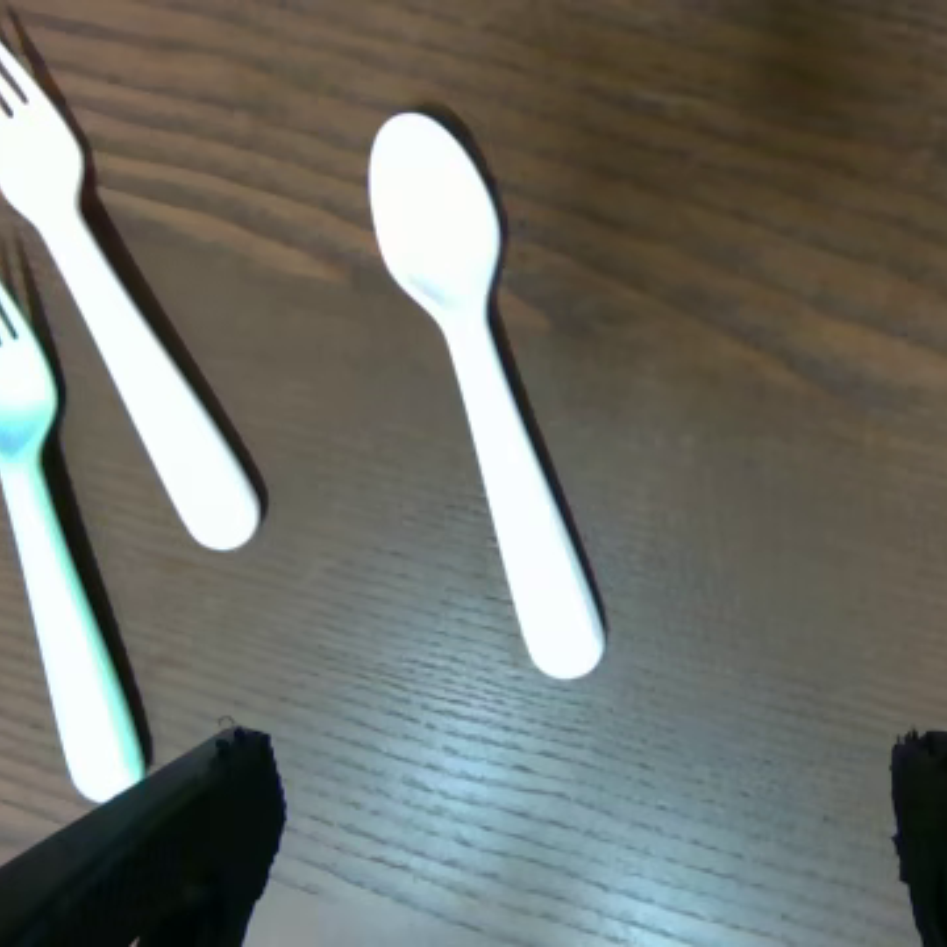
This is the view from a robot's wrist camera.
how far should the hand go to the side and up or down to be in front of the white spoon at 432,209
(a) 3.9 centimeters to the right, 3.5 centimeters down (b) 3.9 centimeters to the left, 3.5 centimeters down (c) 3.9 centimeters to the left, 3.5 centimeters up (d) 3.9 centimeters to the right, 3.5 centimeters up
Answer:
c
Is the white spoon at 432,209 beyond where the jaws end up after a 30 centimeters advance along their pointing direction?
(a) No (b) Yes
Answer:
a
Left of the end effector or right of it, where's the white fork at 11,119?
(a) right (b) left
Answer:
b
